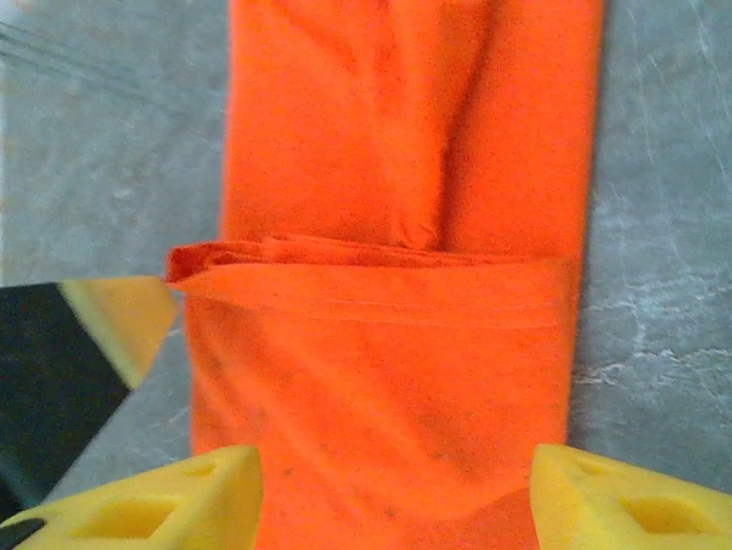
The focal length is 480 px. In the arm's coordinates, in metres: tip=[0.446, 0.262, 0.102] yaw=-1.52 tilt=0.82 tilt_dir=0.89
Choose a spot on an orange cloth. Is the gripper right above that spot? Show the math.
Orange cloth: pixel (382, 297)
Where the gripper would land: (536, 410)
Gap right in the picture ~ -0.047 m
Gap up in the picture ~ 0.035 m
Picture right, in the arm's axes = (cos(yaw), sin(yaw)) = (cos(-1.52), sin(-1.52)) = (0.051, -0.999)
Picture up, in the arm's axes = (-sin(yaw), cos(yaw)) = (0.999, 0.051)
Move = gap right * picture right + gap up * picture up = -0.047 * (0.051, -0.999) + 0.035 * (0.999, 0.051) = (0.033, 0.049) m
Goal = tip + move = (0.446, 0.262) + (0.033, 0.049) = (0.479, 0.311) m
Distance to move = sqrt(0.033**2 + 0.049**2) = 0.059 m
Lined up (within 0.02 m)? 0.059 >= 0.02, so no
